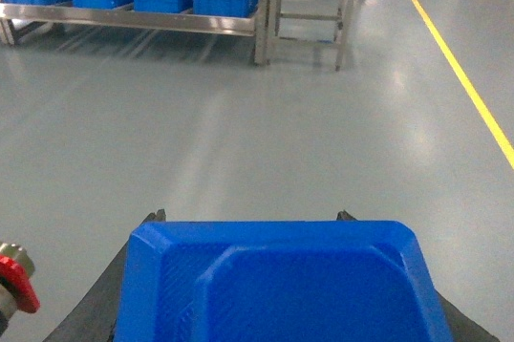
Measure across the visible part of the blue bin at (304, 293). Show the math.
Real size ≈ 5.1 cm
Endpoints: (121, 293), (436, 293)
Size in pixels = 436 - 121 = 315 px
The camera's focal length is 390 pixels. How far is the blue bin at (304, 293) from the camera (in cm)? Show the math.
Distance from the camera = focal length · real size / size in pixels = 390 · 5.1 / 315 = 6.3 cm
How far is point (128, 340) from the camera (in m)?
0.061
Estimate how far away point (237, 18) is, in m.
2.369
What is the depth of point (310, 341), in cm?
5.9
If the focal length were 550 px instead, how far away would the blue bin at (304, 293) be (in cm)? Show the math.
Distance from the camera = focal length · real size / size in pixels = 550 · 5.1 / 315 = 8.9 cm
